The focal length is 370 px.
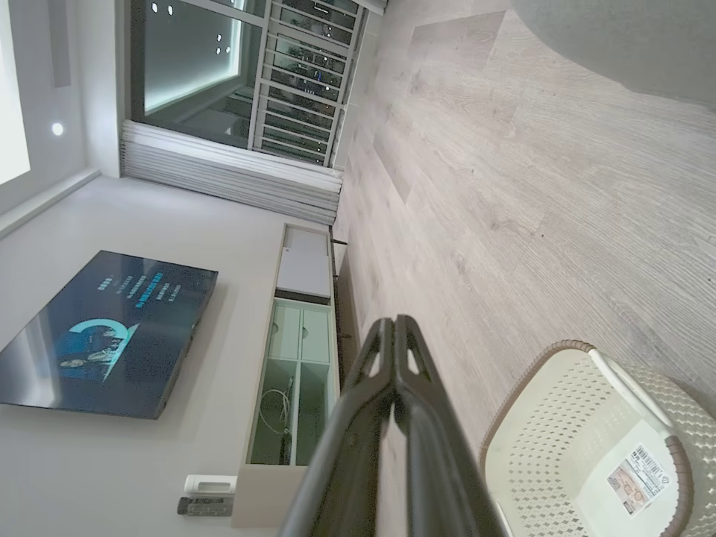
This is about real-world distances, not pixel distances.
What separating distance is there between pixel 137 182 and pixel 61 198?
72.9cm

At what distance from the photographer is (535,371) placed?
49.1 cm

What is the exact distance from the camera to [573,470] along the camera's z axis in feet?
1.781

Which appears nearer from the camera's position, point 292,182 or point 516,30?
point 516,30

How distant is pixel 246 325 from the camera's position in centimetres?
235.0

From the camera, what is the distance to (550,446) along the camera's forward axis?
54.5cm

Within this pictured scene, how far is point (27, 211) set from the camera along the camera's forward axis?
2736mm

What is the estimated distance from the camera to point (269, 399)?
1.759m

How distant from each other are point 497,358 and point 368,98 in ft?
10.069

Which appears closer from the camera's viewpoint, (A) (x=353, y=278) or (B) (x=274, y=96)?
(A) (x=353, y=278)

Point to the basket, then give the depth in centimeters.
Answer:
(612, 447), 49.6 centimeters

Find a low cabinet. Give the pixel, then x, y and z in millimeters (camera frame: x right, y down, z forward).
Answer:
(294, 350), at (-300, 402, 1835)

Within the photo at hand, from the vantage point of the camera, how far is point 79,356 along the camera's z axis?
1.740 meters

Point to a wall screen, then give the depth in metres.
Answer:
(93, 336), 1.856 metres

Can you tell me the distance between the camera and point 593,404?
50.4 cm

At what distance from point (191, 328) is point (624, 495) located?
6.718ft

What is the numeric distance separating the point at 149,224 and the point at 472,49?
9.171 ft

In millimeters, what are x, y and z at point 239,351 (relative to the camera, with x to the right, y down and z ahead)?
(-653, 467, 2141)

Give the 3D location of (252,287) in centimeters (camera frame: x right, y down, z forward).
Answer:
(-74.0, 13.9, 271.6)
